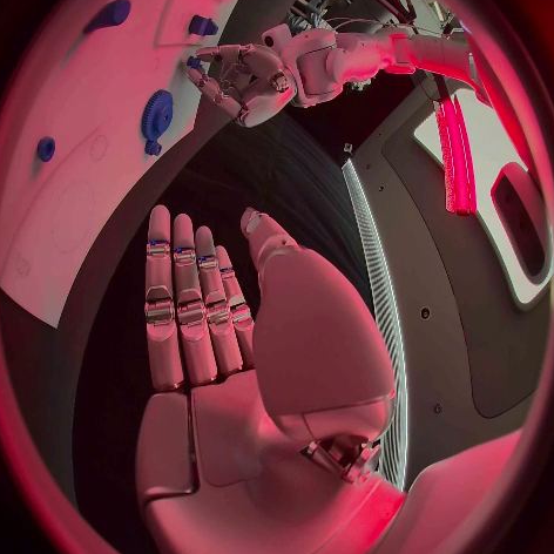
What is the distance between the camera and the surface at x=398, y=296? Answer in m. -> 1.372
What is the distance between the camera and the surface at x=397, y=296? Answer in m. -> 1.384
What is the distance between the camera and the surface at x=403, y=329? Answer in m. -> 1.229
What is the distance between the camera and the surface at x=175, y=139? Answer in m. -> 0.229
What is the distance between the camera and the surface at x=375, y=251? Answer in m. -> 1.775
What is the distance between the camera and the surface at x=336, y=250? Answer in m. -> 1.405
